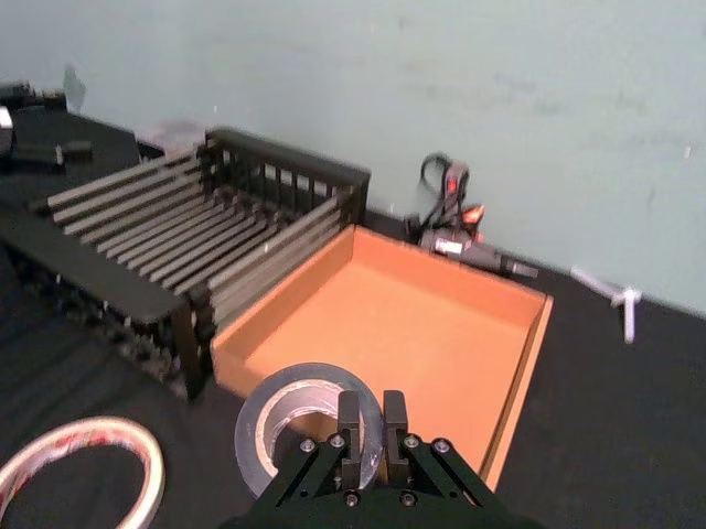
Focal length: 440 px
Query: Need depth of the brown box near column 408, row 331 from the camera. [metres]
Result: around 0.380 metres
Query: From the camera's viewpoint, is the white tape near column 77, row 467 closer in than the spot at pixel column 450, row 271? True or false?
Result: true
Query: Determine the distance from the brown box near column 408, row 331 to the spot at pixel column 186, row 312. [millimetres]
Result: around 189 millimetres
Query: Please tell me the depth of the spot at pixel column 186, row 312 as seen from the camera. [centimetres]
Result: around 26.8 centimetres
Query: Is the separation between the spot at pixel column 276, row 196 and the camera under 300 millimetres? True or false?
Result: false
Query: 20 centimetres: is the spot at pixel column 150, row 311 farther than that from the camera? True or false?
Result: true
